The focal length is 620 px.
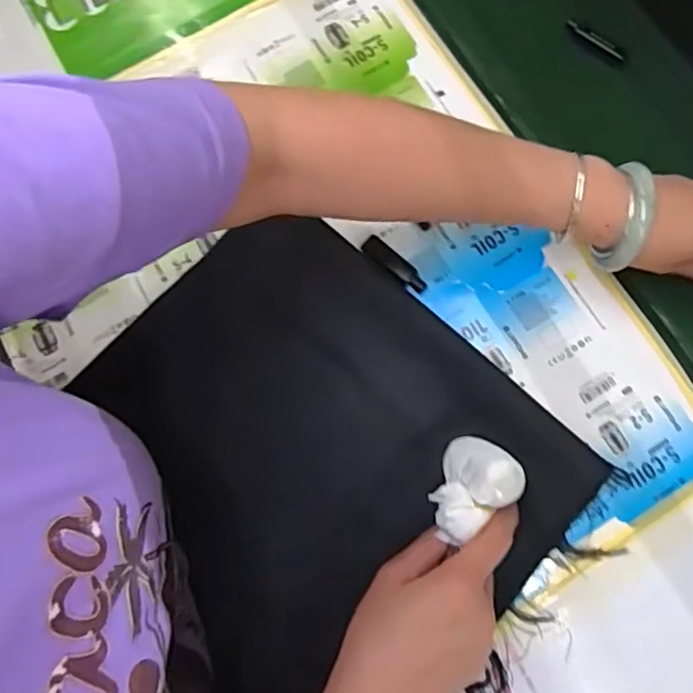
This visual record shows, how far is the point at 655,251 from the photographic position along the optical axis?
362 mm

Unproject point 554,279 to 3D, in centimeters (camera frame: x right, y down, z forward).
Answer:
(15.4, -5.0, 43.1)

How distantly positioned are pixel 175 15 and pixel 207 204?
0.32 meters

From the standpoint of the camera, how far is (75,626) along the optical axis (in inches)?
10.65

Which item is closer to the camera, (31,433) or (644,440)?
(31,433)

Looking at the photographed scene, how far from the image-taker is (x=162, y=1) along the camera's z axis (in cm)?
52.3

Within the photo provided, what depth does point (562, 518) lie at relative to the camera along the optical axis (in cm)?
40.0

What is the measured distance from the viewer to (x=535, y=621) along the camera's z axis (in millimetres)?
397

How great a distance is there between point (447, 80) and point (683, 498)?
35.5 cm

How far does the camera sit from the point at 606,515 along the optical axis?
1.307ft

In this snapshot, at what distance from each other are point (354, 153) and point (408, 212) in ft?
0.17

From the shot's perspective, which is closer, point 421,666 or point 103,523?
point 103,523

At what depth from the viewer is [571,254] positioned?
0.43 metres

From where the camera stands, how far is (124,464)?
311mm

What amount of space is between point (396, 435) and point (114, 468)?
185mm

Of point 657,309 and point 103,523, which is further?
point 657,309

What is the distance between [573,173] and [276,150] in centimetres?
17.3

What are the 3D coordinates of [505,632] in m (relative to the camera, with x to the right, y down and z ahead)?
(0.104, 0.180, 0.402)

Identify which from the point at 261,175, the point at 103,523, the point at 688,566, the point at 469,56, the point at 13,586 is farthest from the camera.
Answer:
the point at 469,56

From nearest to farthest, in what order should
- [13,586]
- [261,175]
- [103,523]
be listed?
1. [13,586]
2. [103,523]
3. [261,175]

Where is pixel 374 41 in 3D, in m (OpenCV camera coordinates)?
(0.024, -0.254, 0.487)

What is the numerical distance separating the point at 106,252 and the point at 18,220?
0.145ft

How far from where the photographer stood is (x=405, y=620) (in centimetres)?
34.4
